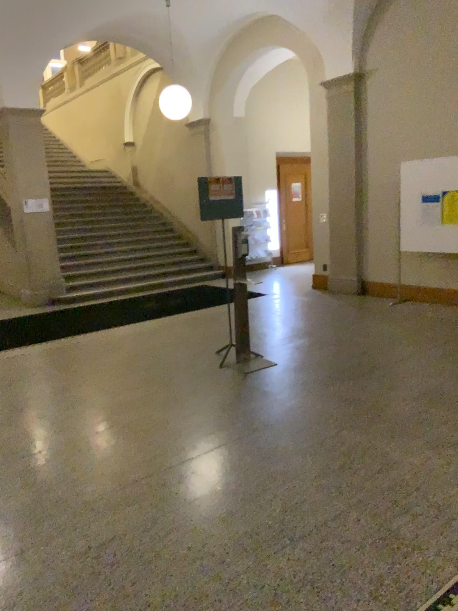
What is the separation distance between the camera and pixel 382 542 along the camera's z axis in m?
2.30

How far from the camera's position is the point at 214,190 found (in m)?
4.76

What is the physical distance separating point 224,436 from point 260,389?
881 mm

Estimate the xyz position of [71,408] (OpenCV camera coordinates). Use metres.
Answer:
(-1.26, 0.82, 4.07)

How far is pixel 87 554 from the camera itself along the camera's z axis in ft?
7.69

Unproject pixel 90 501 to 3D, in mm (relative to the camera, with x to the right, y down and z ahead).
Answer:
(-744, 1053, 2755)

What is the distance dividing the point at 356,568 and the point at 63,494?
1.60 m

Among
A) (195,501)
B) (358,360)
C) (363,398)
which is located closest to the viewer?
(195,501)

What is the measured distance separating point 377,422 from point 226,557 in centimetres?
160

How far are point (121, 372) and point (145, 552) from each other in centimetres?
266

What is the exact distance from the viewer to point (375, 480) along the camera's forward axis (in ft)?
9.18

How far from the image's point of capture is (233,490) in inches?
110

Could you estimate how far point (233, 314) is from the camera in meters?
4.97

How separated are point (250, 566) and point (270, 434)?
125 cm

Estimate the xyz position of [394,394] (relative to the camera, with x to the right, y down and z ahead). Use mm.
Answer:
(1274, 680, 3946)

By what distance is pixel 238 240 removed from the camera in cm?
484

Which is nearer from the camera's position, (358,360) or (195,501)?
(195,501)

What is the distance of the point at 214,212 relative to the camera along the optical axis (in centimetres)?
478

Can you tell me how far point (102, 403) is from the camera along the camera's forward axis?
13.6ft

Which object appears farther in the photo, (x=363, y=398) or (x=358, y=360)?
(x=358, y=360)

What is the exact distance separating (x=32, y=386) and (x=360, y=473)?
309 centimetres

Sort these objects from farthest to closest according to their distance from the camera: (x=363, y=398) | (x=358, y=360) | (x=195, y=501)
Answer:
1. (x=358, y=360)
2. (x=363, y=398)
3. (x=195, y=501)
